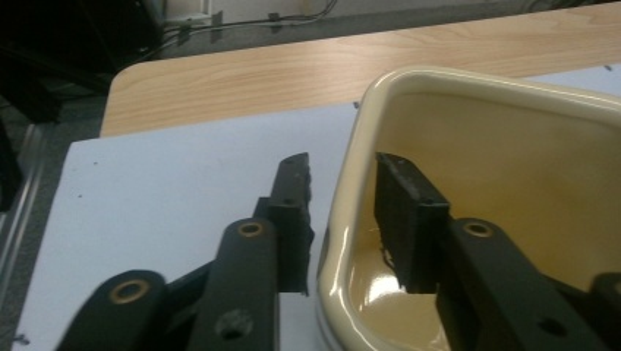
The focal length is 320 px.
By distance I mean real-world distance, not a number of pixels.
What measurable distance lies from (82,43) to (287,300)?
1.198m

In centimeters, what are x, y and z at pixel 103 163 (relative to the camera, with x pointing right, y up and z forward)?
(-13.7, 0.8, 21.0)

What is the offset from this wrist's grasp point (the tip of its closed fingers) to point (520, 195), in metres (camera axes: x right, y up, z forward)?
(0.069, -0.005, 0.007)

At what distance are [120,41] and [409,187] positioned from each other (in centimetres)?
142.0

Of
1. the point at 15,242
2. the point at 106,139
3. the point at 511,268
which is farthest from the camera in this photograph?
the point at 15,242

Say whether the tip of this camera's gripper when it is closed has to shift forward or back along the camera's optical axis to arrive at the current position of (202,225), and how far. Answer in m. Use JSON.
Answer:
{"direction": "forward", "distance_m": 0.075}

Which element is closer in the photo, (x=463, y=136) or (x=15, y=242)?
(x=463, y=136)

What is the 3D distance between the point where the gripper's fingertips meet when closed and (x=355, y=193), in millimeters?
38

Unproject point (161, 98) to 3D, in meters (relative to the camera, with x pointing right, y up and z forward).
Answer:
(-0.126, 0.065, 0.268)

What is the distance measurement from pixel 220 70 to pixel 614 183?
273mm

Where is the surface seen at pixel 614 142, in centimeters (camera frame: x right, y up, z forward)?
(8.7, 1.0, 9.1)

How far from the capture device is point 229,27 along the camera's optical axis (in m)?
1.398

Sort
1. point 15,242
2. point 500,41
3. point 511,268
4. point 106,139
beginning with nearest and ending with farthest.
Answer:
point 511,268 < point 106,139 < point 500,41 < point 15,242

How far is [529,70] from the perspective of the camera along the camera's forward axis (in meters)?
0.274

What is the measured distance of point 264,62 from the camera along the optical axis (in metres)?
0.289

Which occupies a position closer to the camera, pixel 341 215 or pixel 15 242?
pixel 341 215

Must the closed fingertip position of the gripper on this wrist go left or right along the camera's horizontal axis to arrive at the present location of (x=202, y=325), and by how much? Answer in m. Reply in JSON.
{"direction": "left", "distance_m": 0.026}

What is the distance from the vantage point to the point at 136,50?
125.3 cm

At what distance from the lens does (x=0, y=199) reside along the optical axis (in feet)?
3.084

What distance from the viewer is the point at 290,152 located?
211 millimetres

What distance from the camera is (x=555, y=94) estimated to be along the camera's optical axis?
8.8 centimetres

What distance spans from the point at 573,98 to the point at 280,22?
58.52 inches

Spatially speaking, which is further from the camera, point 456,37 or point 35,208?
point 35,208

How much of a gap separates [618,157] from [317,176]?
139 millimetres

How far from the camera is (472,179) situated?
121 mm

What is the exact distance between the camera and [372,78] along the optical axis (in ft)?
0.900

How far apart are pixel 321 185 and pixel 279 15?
1.440 m
